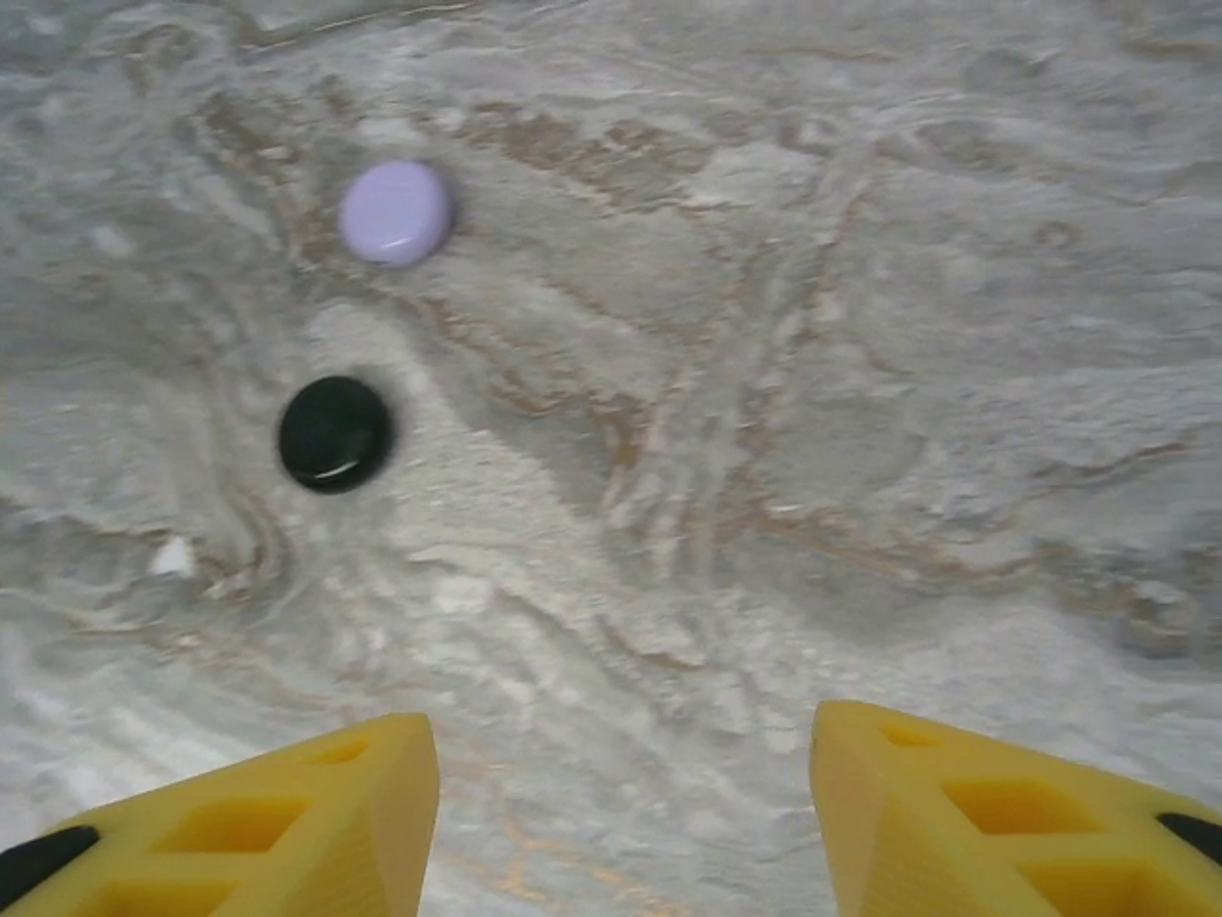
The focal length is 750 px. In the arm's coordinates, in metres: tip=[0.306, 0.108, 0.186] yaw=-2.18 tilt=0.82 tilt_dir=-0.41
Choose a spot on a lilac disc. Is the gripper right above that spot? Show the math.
Lilac disc: at (396, 211)
Where the gripper would land: (724, 728)
Offset right in the picture ≈ -0.128 m
Offset up in the picture ≈ 0.211 m
Picture right, in the arm's axes = (cos(yaw), sin(yaw)) = (cos(-2.18), sin(-2.18)) = (-0.572, -0.820)
Picture up, in the arm's axes = (-sin(yaw), cos(yaw)) = (0.820, -0.572)
Move = offset right * picture right + offset up * picture up = -0.128 * (-0.572, -0.820) + 0.211 * (0.820, -0.572) = (0.246, -0.016) m
Goal = tip + move = (0.306, 0.108) + (0.246, -0.016) = (0.552, 0.092) m
Distance to move = sqrt(0.246^2 + (-0.016)^2) = 0.247 m
Lined up (within 0.02 m)? 0.247 >= 0.02, so no
